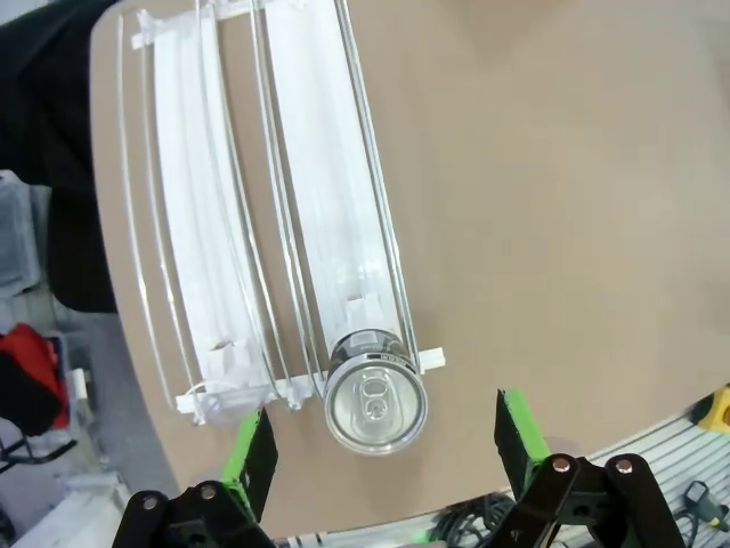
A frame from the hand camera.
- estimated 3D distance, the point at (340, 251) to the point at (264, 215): 73 mm
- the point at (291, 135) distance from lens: 331 mm
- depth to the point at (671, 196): 359 mm
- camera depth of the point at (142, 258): 338 mm
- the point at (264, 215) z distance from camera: 338 mm
